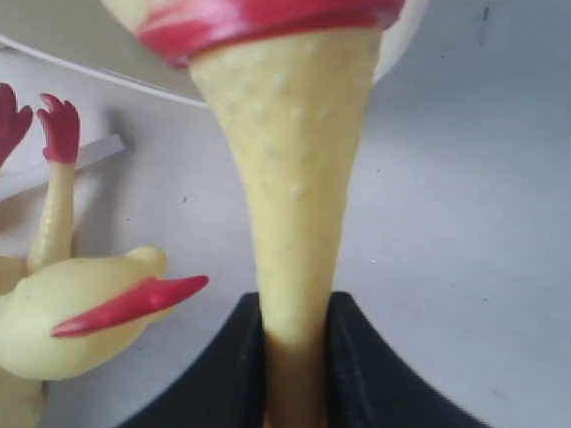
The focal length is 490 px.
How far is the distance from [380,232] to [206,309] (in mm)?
123

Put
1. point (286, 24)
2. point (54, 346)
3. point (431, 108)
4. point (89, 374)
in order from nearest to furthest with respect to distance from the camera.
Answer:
point (286, 24) → point (54, 346) → point (431, 108) → point (89, 374)

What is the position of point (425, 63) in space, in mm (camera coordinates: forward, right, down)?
(301, 87, -93)

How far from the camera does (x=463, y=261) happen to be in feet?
1.028

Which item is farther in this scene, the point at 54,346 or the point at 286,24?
the point at 54,346

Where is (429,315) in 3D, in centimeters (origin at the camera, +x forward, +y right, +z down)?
(31.8, 9.3, 6.5)

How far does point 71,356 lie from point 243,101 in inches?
4.16

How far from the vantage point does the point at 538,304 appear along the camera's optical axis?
31.5 cm

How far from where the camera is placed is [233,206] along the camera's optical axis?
31.4 centimetres

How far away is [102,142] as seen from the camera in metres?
0.310

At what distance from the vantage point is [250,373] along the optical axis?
0.277 feet

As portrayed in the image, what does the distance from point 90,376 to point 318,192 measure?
0.294 meters

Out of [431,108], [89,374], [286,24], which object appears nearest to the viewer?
[286,24]

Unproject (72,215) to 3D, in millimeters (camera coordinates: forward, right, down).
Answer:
(300, -127, 1)

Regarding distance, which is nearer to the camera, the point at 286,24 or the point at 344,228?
the point at 286,24

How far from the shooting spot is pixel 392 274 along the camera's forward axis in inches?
12.43

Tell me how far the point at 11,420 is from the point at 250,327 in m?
0.258

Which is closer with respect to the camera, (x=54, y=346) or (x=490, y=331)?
(x=54, y=346)

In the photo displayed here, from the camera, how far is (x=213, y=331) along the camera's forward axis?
32.3 centimetres

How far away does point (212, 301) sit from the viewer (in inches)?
12.63

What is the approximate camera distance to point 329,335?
0.330 feet

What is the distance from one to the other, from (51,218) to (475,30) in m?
0.278

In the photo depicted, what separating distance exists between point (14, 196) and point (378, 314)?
243mm
